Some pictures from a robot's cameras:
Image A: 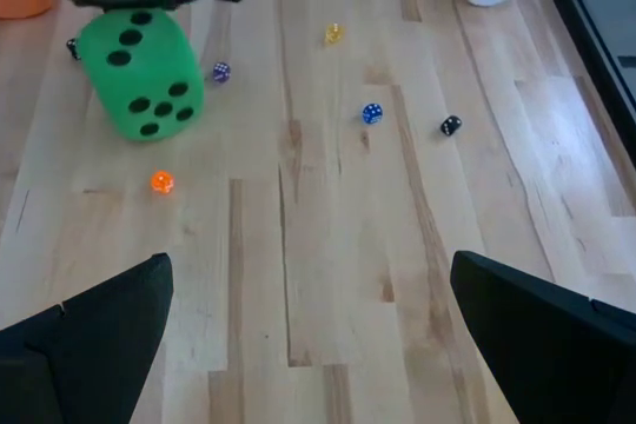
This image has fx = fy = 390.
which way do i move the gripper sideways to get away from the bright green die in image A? Right
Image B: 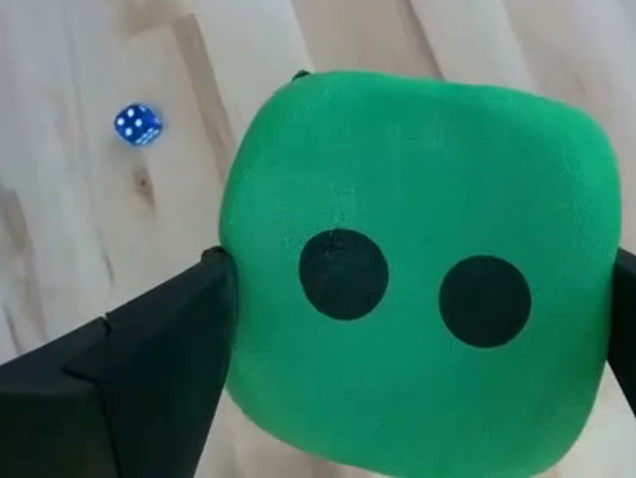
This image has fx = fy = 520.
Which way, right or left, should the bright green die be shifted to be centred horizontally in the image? Left
